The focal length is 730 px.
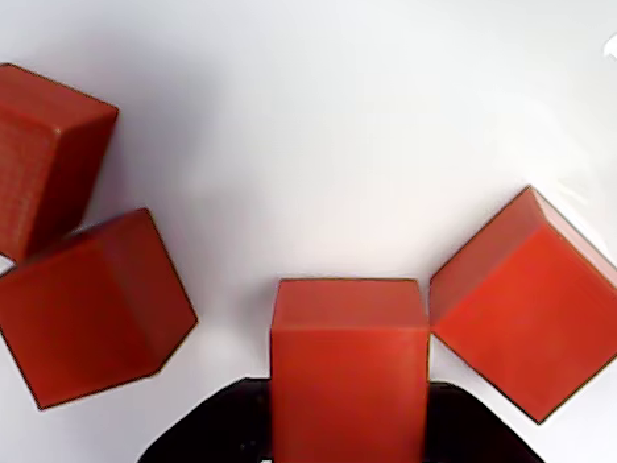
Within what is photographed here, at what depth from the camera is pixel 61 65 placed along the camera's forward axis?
112 mm

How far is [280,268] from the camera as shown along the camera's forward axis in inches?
4.56

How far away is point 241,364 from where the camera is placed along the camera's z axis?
0.119 meters

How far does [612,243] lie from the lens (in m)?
0.105
